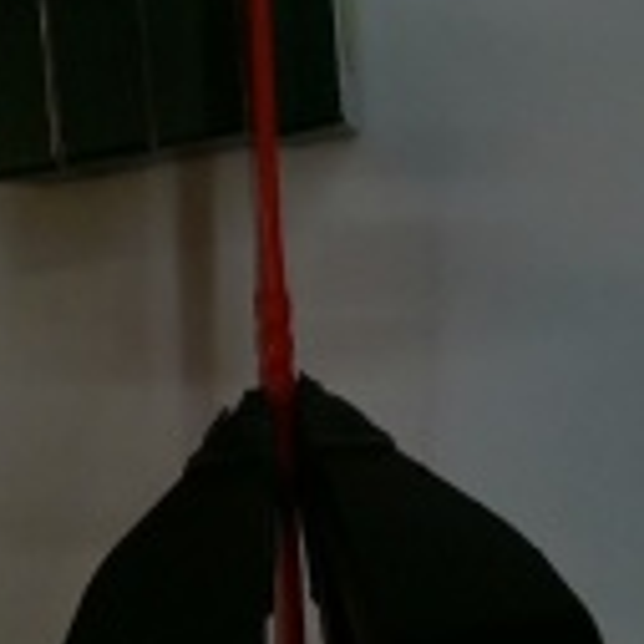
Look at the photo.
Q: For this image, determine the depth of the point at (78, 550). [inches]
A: about 8.7 in
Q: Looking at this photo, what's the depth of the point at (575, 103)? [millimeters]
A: about 205 mm
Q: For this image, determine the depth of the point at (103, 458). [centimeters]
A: about 21.9 cm
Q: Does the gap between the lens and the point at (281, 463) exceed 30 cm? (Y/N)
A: N
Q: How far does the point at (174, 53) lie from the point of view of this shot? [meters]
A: about 0.166 m
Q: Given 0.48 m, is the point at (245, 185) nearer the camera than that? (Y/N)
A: Y
